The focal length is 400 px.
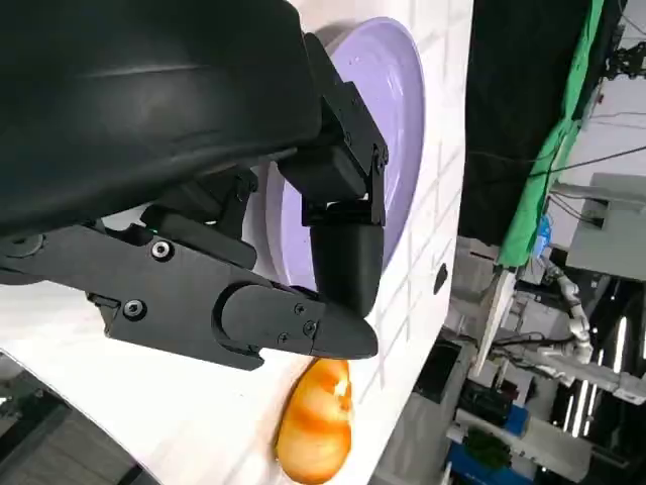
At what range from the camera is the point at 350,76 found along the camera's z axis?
0.839ft

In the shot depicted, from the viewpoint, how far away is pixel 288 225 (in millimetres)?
245

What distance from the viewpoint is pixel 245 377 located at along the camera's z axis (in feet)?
0.879

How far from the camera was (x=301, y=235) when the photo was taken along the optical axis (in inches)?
10.41

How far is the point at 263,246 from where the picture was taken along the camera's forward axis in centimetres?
23.8

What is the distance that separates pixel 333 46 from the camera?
20.6 cm
